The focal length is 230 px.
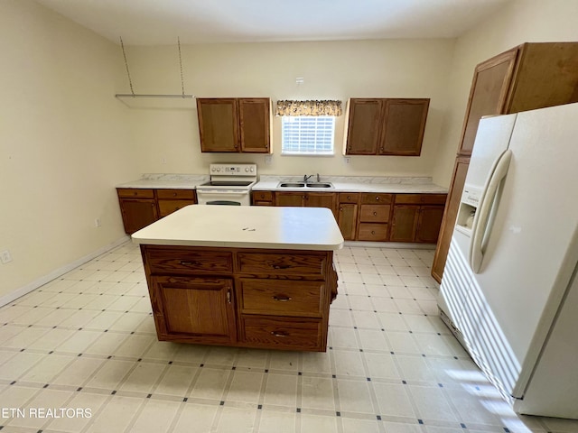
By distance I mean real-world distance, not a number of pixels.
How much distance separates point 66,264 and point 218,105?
268 centimetres

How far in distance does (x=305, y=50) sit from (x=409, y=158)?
7.03ft

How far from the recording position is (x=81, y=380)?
1.48 metres

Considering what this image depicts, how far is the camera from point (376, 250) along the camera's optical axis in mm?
3357

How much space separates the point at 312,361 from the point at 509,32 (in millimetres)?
3448

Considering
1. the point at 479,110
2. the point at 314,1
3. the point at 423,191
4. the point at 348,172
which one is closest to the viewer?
the point at 479,110

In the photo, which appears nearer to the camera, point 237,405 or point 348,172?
point 237,405

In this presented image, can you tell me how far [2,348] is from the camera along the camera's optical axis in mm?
1692

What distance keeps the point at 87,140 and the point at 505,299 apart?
14.0ft

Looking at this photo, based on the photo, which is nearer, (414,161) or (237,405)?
(237,405)

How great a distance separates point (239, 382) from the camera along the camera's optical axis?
1479mm

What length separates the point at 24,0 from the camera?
2197 millimetres

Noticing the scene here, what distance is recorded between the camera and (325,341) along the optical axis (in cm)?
153

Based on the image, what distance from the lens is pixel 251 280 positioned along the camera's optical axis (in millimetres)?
1437

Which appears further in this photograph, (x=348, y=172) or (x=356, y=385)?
(x=348, y=172)

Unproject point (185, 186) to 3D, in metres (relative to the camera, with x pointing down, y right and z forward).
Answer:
(-0.44, -1.49, 3.38)

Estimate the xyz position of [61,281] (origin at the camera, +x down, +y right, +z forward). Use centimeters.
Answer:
(70, -244, 252)

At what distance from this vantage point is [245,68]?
339 cm

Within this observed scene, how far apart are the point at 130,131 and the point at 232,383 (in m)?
3.84

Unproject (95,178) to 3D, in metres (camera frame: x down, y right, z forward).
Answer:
(-0.50, -2.51, 3.04)

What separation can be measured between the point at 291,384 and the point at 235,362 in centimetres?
41

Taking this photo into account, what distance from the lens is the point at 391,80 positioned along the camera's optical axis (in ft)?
10.8

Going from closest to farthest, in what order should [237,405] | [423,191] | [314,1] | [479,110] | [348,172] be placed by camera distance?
[237,405], [479,110], [314,1], [423,191], [348,172]
